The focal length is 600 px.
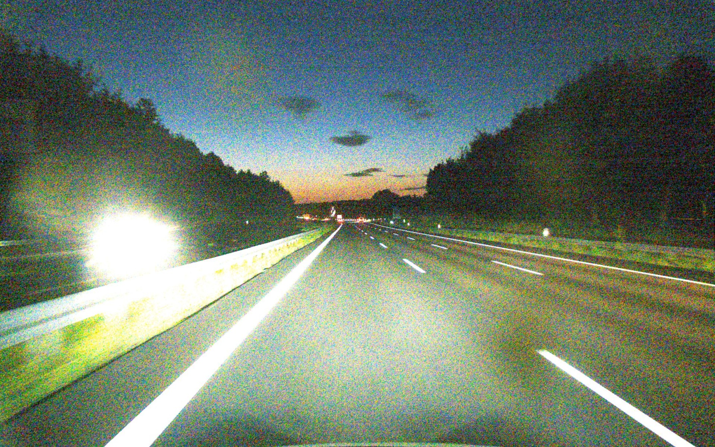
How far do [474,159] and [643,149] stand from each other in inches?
1581

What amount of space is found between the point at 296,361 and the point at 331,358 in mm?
402

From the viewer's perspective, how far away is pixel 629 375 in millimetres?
6208

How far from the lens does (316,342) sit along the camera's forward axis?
25.0 ft

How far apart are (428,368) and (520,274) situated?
12581 mm

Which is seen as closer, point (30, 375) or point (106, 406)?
point (106, 406)

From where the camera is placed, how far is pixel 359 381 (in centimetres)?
585

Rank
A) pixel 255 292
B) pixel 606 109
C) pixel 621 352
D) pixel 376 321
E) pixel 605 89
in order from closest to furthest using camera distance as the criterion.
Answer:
pixel 621 352 < pixel 376 321 < pixel 255 292 < pixel 606 109 < pixel 605 89

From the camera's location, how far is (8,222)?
4697cm

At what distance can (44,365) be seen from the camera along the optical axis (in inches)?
246

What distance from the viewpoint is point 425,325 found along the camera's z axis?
902 centimetres

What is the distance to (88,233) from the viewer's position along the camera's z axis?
194 feet

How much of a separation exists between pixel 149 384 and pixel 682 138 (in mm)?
35873

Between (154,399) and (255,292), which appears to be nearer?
(154,399)

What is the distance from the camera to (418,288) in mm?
13946

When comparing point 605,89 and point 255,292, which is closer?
point 255,292

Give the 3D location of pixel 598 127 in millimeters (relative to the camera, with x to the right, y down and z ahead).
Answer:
(17037, -6348, 43637)

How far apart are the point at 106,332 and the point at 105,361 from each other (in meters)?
1.26

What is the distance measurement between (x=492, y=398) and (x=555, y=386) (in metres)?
0.85

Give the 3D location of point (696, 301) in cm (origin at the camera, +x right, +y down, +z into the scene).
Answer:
(702, 163, 1265)

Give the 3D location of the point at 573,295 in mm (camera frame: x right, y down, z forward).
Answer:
(4643, 1591, 13299)

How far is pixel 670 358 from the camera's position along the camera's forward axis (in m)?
7.15

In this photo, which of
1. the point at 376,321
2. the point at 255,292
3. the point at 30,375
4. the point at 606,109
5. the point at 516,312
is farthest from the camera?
the point at 606,109
